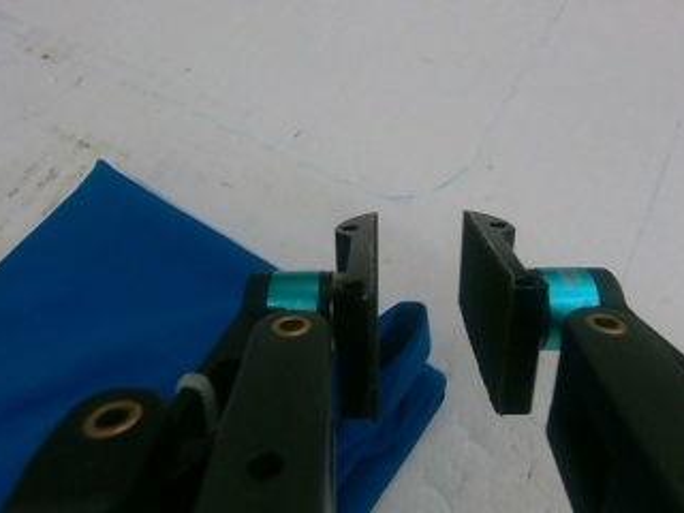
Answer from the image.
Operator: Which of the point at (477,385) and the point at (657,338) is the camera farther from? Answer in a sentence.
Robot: The point at (477,385) is farther.
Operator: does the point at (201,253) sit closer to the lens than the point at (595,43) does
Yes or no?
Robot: Yes.
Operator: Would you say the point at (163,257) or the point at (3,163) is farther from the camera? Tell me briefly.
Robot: Farther: the point at (3,163)
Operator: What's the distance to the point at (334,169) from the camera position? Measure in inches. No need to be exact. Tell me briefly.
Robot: Roughly 8 in from the viewpoint.
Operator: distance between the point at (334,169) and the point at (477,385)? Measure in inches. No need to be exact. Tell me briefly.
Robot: Looks like 4 in.
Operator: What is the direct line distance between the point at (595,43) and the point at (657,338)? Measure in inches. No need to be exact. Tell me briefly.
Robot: approx 8 in
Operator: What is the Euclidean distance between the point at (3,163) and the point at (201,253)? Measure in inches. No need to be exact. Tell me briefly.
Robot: About 5 in, straight-line.
